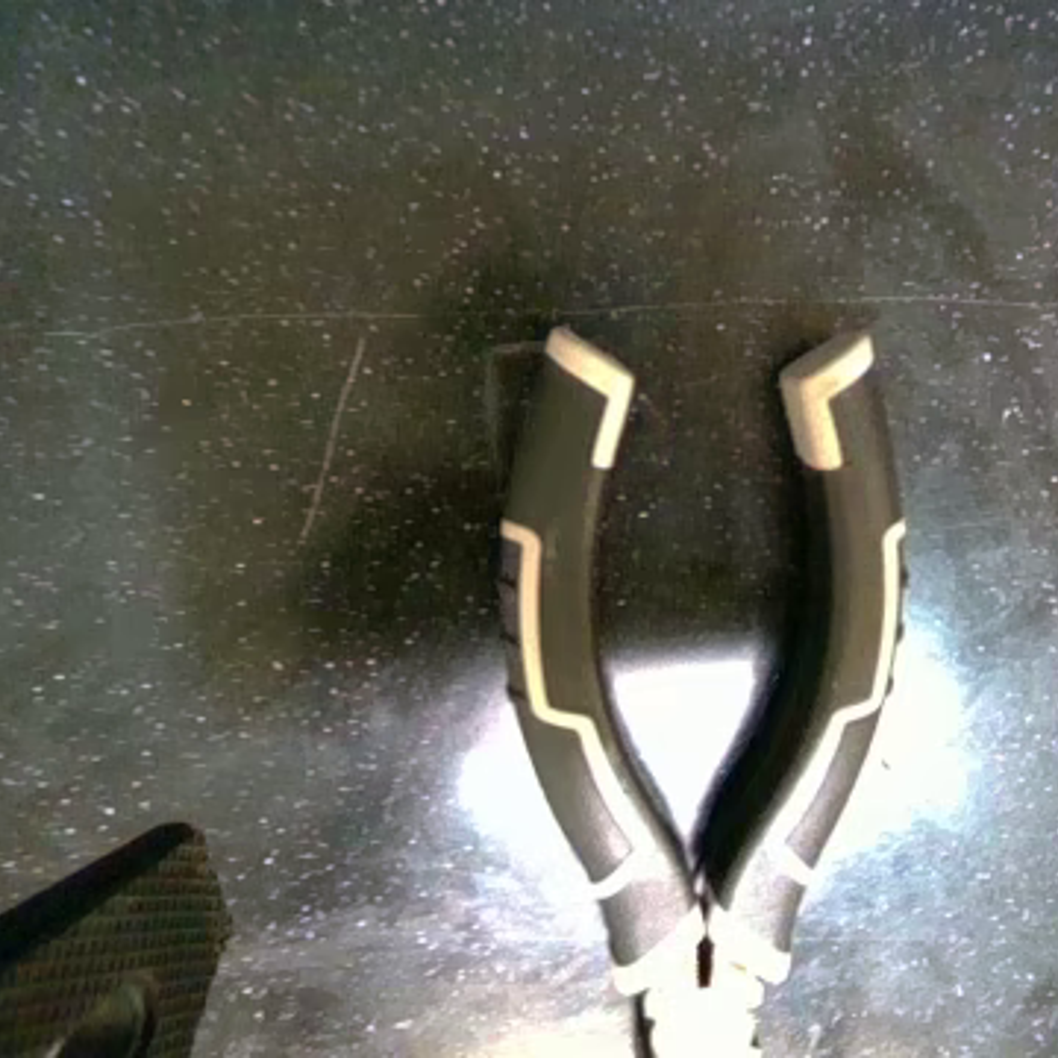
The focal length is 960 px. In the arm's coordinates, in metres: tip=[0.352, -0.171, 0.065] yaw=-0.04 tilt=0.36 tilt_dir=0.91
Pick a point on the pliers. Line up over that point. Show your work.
Pliers: at (577, 724)
Going straight down, the gripper lands at: (620, 743)
Error right in the picture ≈ -0.006 m
Error up in the picture ≈ 0.004 m
Picture right, in the arm's axes = (cos(yaw), sin(yaw)) = (cos(-0.04), sin(-0.04)) = (0.999, -0.040)
Picture up, in the arm's axes = (-sin(yaw), cos(yaw)) = (0.040, 0.999)
Move = error right * picture right + error up * picture up = -0.006 * (0.999, -0.040) + 0.004 * (0.040, 0.999) = (-0.006, 0.004) m
Target = tip + move = (0.352, -0.171) + (-0.006, 0.004) = (0.346, -0.167) m
Distance to move = sqrt((-0.006)^2 + 0.004^2) = 0.007 m
Already lined up (within 0.02 m)? 0.007 < 0.02, so yes
